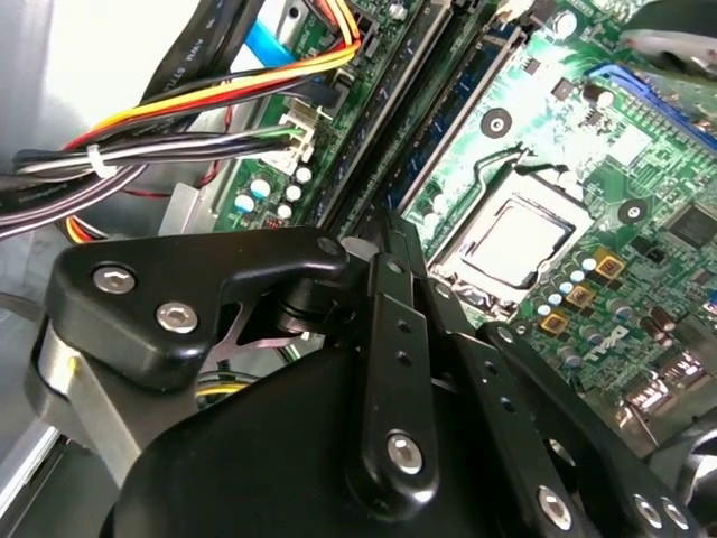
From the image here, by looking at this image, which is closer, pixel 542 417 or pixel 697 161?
pixel 542 417

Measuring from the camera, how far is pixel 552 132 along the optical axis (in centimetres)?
17.1

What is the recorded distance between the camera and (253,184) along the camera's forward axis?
0.18 m

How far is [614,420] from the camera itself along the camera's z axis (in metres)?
0.26

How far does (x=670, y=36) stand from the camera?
0.11 m

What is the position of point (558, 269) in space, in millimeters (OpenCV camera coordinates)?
(91, 2, 199)

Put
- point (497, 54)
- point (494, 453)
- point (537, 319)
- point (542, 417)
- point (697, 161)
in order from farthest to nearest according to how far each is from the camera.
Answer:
1. point (537, 319)
2. point (697, 161)
3. point (497, 54)
4. point (542, 417)
5. point (494, 453)

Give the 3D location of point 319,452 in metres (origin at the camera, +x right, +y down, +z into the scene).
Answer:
(-0.006, 0.028, 0.066)

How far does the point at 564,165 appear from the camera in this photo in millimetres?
178

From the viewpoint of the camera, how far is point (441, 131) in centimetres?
16.4

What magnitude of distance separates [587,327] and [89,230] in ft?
0.76

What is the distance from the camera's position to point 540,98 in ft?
0.54

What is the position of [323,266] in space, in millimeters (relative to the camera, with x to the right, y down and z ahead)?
(-8, 0, 109)

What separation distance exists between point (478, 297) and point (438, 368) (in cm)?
11.2

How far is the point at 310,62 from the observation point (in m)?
0.12

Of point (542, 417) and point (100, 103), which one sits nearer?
point (542, 417)

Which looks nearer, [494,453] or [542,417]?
[494,453]

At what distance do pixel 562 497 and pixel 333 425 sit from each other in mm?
37

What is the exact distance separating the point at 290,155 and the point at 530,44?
0.305 feet

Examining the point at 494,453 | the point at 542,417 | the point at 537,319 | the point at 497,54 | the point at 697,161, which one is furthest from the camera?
the point at 537,319

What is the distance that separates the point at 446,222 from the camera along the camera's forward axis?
0.625ft

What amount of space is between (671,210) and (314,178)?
15.3 centimetres

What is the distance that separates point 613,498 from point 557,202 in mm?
128
